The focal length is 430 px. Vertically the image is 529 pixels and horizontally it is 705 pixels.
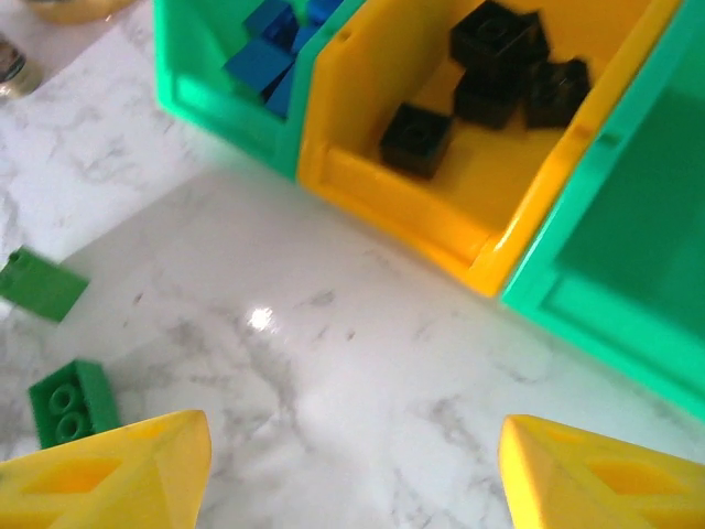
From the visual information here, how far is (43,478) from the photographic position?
66mm

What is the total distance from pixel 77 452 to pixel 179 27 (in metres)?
0.258

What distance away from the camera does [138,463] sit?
6.7cm

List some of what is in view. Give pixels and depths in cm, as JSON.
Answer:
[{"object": "orange bin", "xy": [419, 215], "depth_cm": 20.2}]

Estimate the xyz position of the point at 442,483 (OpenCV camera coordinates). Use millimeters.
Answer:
(41, 99, 198)

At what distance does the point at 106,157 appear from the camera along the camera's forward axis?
312mm

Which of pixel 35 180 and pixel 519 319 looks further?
pixel 35 180

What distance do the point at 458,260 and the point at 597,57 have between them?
16.1cm

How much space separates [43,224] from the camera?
11.81 inches

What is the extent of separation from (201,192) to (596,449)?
0.266 meters

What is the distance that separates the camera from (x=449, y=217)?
0.194m

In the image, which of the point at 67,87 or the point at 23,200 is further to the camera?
the point at 67,87

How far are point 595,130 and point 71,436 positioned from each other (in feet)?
0.910

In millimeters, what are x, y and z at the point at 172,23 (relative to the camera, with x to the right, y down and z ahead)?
(-105, -142, 250)

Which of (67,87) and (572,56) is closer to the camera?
(572,56)

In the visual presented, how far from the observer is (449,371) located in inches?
8.46

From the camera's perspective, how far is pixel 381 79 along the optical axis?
234 mm

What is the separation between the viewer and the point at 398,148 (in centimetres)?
23.3
